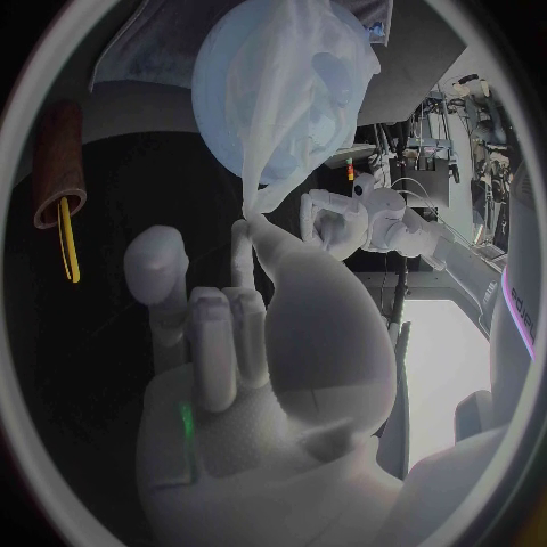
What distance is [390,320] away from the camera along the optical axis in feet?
1.70
